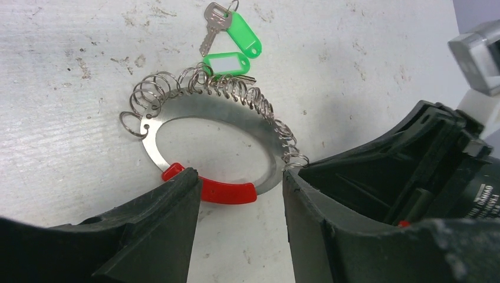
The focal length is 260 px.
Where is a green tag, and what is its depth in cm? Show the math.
Pixel: (240, 32)
Edge pixels: (231, 21), (258, 55)
Size in the image = √((258 − 231)² + (55 − 21)²) = 43 px
Physical size ≈ 4.0 cm
Distance = focal length × physical size / size in the image = 260 × 4.0 / 43 = 24.2 cm
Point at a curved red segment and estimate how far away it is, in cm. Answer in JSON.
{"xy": [219, 193], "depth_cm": 21.3}
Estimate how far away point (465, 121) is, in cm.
15.7
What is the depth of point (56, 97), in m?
0.17
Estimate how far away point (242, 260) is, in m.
0.23
